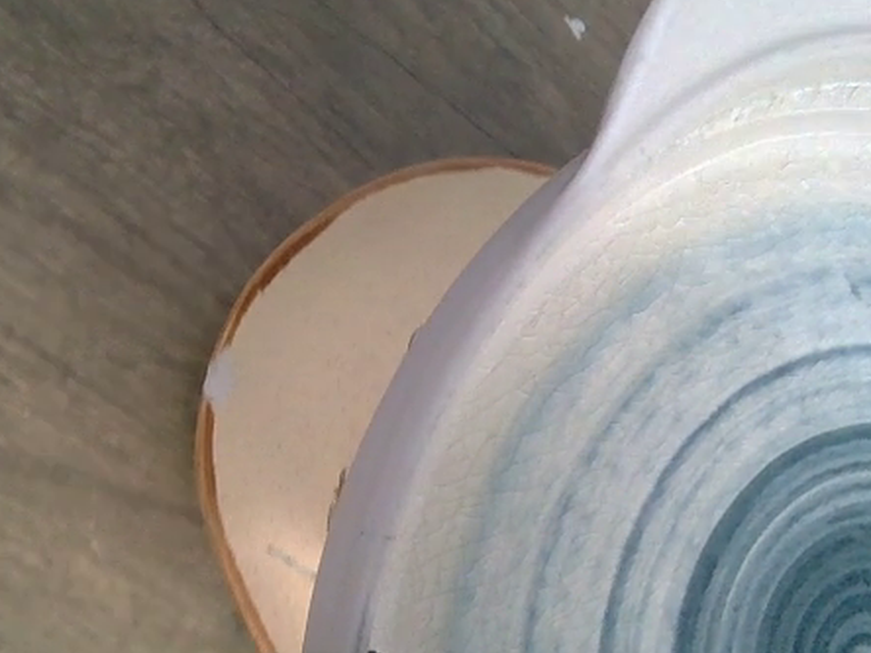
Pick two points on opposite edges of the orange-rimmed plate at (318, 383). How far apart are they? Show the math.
Physical span ≈ 13.6 cm
Edge pixels: (221, 569), (432, 163)
Span in pixels = √((432 - 221)² + (569 - 163)²) = 458 px
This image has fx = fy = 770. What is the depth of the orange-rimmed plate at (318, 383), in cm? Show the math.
Depth = focal length · physical span / span in pixels = 770 · 13.6 / 458 = 22.9 cm
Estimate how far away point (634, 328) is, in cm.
10.1
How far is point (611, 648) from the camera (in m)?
0.11
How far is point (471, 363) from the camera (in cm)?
9.0
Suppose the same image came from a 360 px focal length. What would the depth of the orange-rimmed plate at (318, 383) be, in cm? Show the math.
Depth = focal length · physical span / span in pixels = 360 · 13.6 / 458 = 10.7 cm
